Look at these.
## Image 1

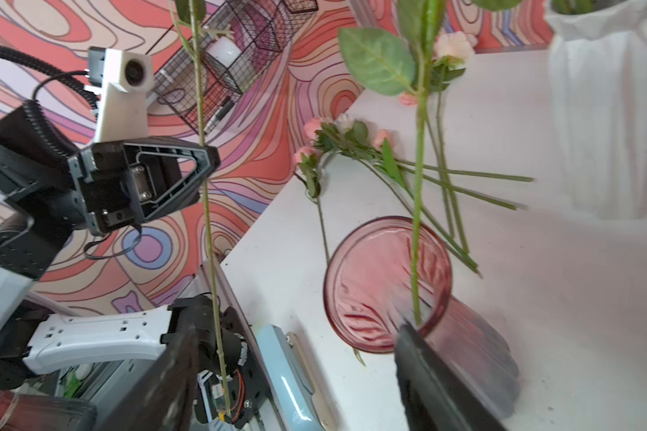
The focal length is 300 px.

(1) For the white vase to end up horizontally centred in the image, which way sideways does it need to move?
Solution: left
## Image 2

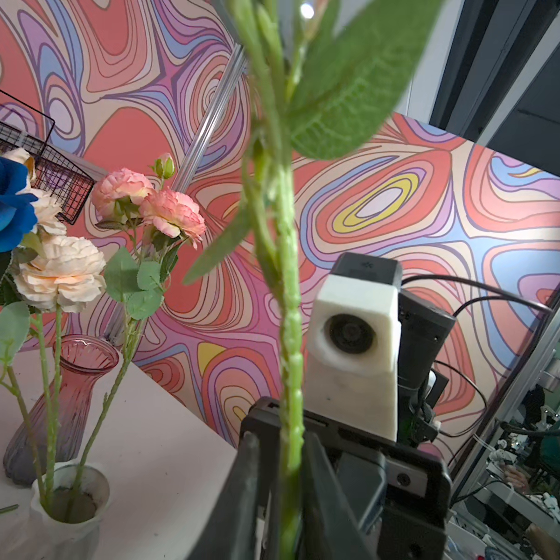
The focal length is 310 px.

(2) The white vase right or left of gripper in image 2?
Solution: left
